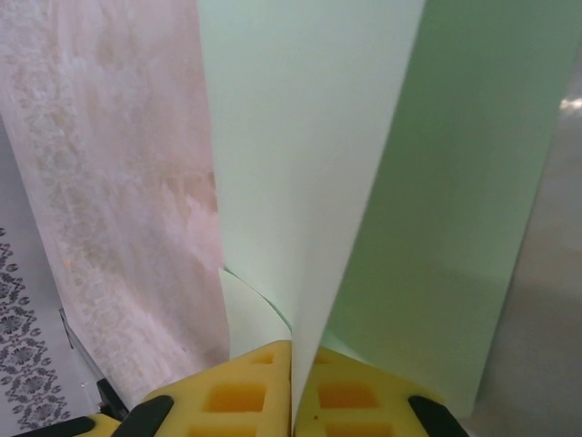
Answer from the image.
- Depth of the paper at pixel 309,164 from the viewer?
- 92 millimeters
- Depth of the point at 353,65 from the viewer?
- 76 millimeters
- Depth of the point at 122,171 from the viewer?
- 193 millimeters
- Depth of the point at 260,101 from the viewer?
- 99 millimeters
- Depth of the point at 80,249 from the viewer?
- 328 millimeters
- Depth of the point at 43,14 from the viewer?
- 214 millimeters
